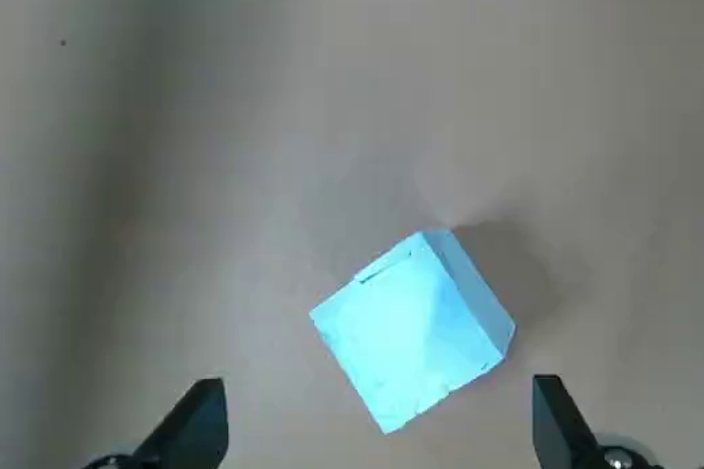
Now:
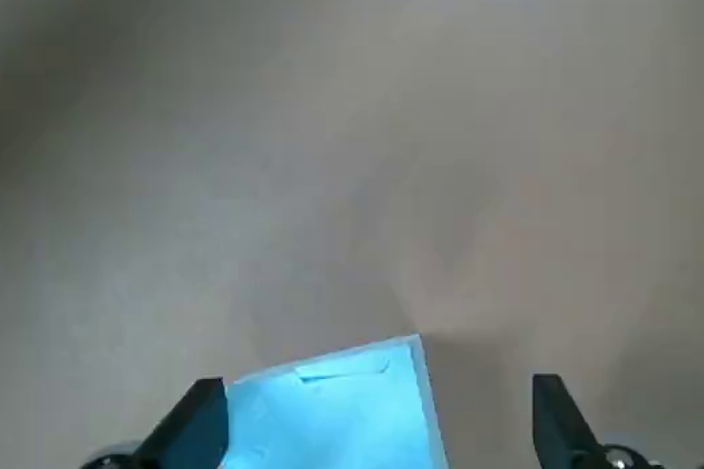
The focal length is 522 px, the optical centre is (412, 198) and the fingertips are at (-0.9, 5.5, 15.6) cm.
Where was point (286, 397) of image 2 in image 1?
[355, 296]
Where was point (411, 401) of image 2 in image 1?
[439, 275]
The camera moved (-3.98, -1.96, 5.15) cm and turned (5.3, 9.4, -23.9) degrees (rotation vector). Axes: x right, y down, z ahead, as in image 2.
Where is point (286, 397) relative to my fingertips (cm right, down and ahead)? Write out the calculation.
Same point in image 1: (355, 296)
Lens distortion: small
Corrected for the turn = (355, 296) rotated by (-5.3, -9.4, 23.9) degrees = (219, 298)
Parallax in y = 298 - 397 = -99 px
Pixels from centre = 298 - 198 = 100 px
Depth = (focal length · move down - pixels from centre · move ahead) / parallax = (522 · (-1.96) - 100 · 5.15) / (-99) = (-1023.12 - 515) / (-99) = -1538.12 / (-99) = 15.5 cm
Right of the camera = (x - centre x) · depth / focal length = (286 - 412) · 15.5 / 522 = -3.7 cm
Down from the camera = (y - centre y) · depth / focal length = (397 - 198) · 15.5 / 522 = 5.9 cm
Offset = (right, down, depth) - fingertips = (-3.7, 5.9, 15.5) - (-0.9, 5.5, 15.6) = (-2.8, 0.4, -0.1) cm
If I closed now, would that point be between the fingertips? maybe
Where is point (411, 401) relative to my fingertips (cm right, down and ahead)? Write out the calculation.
Same point in image 1: (439, 275)
Lens distortion: small
Corrected for the turn = (439, 275) rotated by (-5.3, -9.4, 23.9) degrees = (310, 311)
Parallax in x = 310 - 411 = -101 px
Pixels from centre = 310 - 412 = -102 px
Depth = (focal length · move right - pixels from centre · move ahead) / parallax = (522 · (-3.98) - (-102) · 5.15) / (-101) = (-2077.56 - (-525.3)) / (-101) = -1552.26 / (-101) = 15.4 cm
Right of the camera = (x - centre x) · depth / focal length = (411 - 412) · 15.4 / 522 = 0.0 cm
Down from the camera = (y - centre y) · depth / focal length = (401 - 198) · 15.4 / 522 = 6.0 cm
Offset = (right, down, depth) - fingertips = (0.0, 6.0, 15.4) - (-0.9, 5.5, 15.6) = (0.9, 0.5, -0.2) cm
If I closed now, would that point be between the fingertips? yes
